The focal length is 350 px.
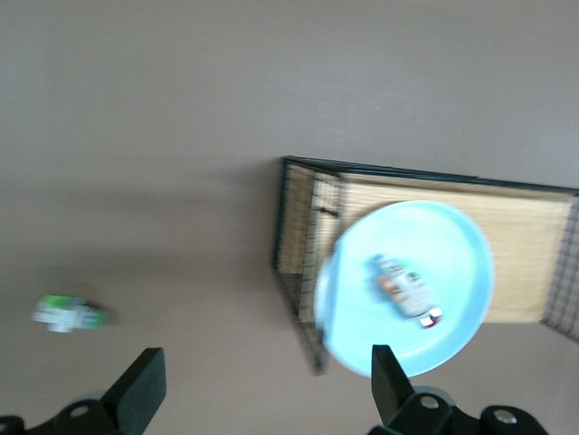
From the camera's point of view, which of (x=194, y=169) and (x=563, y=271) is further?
(x=563, y=271)

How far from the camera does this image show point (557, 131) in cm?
53.9

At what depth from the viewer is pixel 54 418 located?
0.102m

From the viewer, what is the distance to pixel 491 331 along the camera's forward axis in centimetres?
60.2

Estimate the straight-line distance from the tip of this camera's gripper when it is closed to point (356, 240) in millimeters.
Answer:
180

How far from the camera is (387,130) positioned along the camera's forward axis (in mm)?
488

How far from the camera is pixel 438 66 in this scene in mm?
481

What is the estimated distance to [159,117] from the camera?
1.411ft

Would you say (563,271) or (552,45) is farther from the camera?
(563,271)

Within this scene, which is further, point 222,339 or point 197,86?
point 222,339

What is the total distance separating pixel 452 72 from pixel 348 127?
0.168 meters

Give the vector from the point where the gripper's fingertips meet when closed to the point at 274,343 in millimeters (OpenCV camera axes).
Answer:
(-17, 123, 365)

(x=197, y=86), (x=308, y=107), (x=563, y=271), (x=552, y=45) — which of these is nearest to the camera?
(x=197, y=86)

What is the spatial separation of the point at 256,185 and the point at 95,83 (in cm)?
22.5

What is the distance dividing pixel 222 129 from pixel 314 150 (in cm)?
12.5

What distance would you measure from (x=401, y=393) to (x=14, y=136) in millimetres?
488

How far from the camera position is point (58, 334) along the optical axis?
1.528 ft

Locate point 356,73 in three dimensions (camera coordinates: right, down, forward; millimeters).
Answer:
(86, -195, 463)

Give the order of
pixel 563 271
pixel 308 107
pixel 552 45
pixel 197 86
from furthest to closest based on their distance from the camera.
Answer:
pixel 563 271 → pixel 552 45 → pixel 308 107 → pixel 197 86

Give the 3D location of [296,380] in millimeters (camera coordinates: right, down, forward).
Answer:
(6, 250, 550)

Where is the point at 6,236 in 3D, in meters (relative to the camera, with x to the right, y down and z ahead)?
(-0.351, 0.018, 0.427)

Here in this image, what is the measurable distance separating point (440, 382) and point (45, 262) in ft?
2.088

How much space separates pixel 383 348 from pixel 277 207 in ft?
1.161

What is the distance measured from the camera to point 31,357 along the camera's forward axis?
1.529ft

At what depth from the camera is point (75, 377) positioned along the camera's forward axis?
0.483 m

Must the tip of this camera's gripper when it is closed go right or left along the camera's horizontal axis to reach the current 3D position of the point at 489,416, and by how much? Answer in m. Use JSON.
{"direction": "right", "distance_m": 0.065}

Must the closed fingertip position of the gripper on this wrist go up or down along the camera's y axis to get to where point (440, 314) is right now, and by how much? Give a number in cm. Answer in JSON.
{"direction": "down", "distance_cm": 2.9}
